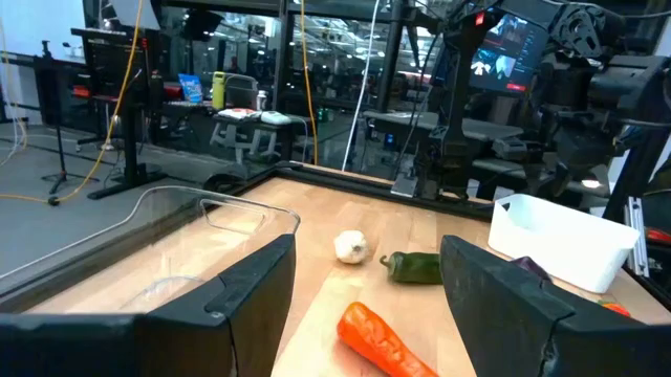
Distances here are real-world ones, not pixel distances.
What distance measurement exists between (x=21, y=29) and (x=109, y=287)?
3889mm

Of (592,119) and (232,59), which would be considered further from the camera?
(232,59)

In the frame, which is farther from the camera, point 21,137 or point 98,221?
point 21,137

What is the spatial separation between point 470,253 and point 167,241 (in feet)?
1.58

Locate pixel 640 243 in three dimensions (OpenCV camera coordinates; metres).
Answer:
(0.528, 0.090, 0.588)

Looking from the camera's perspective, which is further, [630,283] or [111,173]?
[111,173]

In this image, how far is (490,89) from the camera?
1.33m

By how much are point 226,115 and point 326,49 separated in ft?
5.37

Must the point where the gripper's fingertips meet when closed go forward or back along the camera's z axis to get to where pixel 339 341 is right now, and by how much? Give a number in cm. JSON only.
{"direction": "forward", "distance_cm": 23.1}

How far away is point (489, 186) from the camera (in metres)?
1.12

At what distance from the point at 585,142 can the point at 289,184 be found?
1.848ft

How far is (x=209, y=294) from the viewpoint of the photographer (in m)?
0.07

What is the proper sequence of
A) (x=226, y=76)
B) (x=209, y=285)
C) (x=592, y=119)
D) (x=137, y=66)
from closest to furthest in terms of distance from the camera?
1. (x=209, y=285)
2. (x=592, y=119)
3. (x=137, y=66)
4. (x=226, y=76)

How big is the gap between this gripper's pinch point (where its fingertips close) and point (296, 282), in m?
0.34

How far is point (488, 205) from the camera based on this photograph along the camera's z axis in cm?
80.0

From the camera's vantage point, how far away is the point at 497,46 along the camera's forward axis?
1268 millimetres

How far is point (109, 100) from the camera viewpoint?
2061 mm

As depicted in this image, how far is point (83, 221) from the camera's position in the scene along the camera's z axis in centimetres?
205.5

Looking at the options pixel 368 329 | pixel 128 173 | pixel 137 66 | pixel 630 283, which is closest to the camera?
pixel 368 329

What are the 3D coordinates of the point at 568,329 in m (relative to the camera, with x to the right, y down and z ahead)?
(0.037, 0.022, 0.054)

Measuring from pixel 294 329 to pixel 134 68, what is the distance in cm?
220.0

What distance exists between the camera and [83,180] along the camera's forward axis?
2.61 metres

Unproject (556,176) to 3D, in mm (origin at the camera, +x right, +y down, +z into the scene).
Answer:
(364, -26, 563)

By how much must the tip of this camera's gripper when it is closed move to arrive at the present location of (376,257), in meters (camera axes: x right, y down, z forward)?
(0.048, 0.081, 0.410)

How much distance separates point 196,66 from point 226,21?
53.6 centimetres

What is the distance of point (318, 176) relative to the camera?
84.9 cm

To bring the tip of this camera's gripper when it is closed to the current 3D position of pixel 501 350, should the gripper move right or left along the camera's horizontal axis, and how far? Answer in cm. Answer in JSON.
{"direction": "right", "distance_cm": 2.4}
